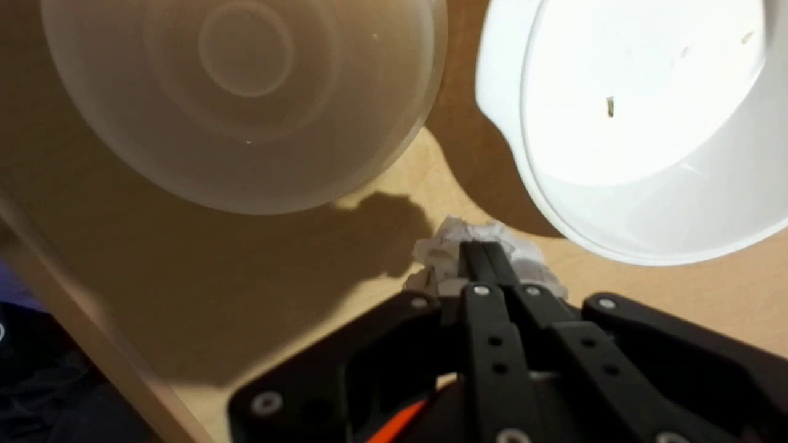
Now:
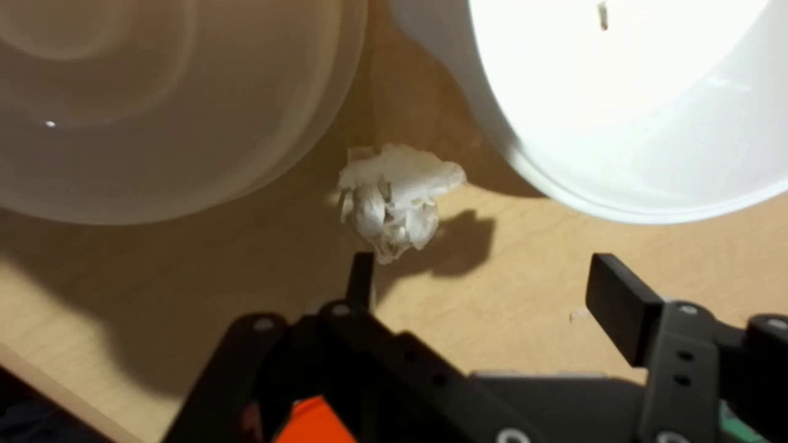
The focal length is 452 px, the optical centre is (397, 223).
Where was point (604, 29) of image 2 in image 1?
[610, 116]
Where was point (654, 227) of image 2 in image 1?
[633, 273]
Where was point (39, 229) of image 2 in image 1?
[161, 209]
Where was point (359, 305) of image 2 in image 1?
on the gripper
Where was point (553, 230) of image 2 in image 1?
[553, 265]
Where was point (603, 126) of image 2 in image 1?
[602, 188]
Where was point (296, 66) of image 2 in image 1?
[396, 119]
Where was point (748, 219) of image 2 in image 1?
[708, 277]
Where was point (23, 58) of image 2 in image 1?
[218, 91]
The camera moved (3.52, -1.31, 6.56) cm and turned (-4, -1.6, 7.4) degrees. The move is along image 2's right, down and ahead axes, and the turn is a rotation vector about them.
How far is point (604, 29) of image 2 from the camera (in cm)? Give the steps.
In image 1: (610, 116)
Lens distortion: small
Without the rotation = (610, 116) rotated by (4, 1.6, -7.4) degrees = (612, 52)
Shift in y = 52 - 29 = 23 px
Pixels from centre = 52 - 223 = -171 px
Depth = (focal length × move down - pixels from centre × move ahead) / shift = (452 × (-1.31) - (-171) × 6.56) / 23 = (-592.12 - (-1121.76)) / 23 = 529.64 / 23 = 23.0 cm
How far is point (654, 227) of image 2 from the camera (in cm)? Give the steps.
In image 1: (633, 273)
Lens distortion: small
Without the rotation = (633, 273) rotated by (4, 1.6, -7.4) degrees = (651, 210)
Shift in y = 210 - 227 = -17 px
Pixels from centre = 210 - 223 = -13 px
Depth = (focal length × move down - pixels from centre × move ahead) / shift = (452 × (-1.31) - (-13) × 6.56) / (-17) = (-592.12 - (-85.28)) / (-17) = -506.84 / (-17) = 29.8 cm
